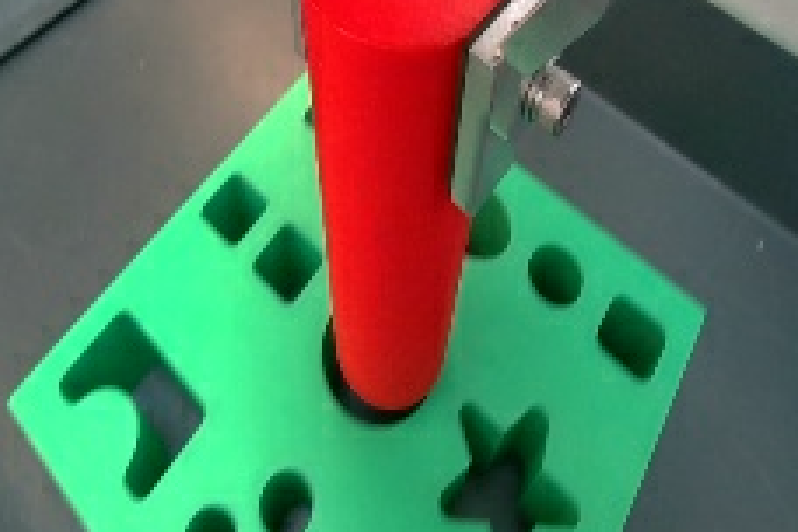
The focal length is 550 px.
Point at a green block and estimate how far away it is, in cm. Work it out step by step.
Pixel: (208, 488)
Endpoints: (88, 311), (625, 524)
Span in pixels = √((625 − 88)² + (524 − 311)²) = 578 px
True span ≈ 24.8 cm
Depth = focal length × true span / span in pixels = 550 × 24.8 / 578 = 23.6 cm
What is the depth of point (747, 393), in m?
0.293
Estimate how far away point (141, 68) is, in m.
0.406
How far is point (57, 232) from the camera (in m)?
0.342
